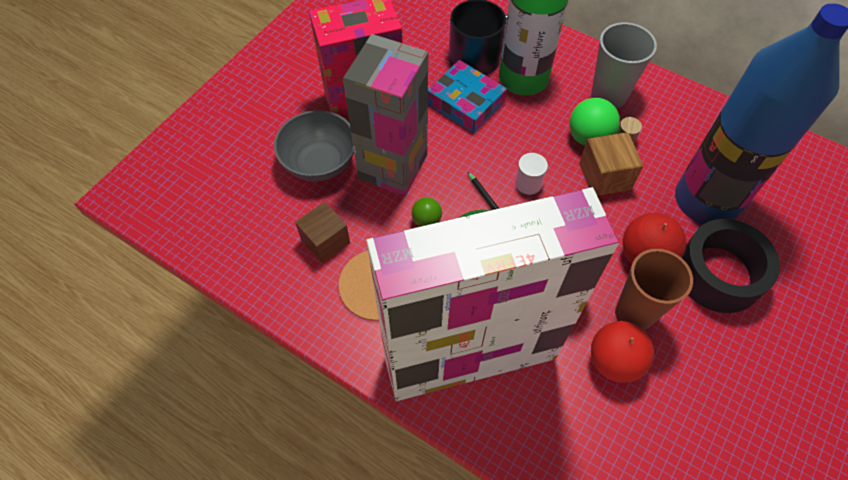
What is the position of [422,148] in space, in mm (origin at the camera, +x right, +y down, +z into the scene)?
(-2, -122, 864)

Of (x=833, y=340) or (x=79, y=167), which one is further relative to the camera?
(x=79, y=167)

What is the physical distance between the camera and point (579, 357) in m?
0.762

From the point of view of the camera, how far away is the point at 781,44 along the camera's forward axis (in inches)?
25.46

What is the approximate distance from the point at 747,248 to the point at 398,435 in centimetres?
84.7

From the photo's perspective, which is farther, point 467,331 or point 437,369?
point 437,369

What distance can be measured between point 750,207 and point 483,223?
0.515 meters

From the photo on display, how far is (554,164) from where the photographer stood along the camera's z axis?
0.897 meters

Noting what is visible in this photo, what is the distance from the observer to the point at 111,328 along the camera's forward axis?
1509mm

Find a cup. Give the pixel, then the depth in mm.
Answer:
(619, 72), 871 mm

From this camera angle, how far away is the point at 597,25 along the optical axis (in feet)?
3.979

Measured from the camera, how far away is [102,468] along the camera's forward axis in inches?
53.43

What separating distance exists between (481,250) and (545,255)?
0.050m

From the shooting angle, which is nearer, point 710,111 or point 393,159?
point 393,159

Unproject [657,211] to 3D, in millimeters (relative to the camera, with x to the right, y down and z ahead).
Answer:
(309, -38, 860)

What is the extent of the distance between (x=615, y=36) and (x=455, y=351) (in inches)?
20.68

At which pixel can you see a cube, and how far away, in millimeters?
(323, 232), 791 millimeters

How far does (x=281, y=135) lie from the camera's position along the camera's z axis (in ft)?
2.870

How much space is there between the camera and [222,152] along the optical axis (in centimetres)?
90.7
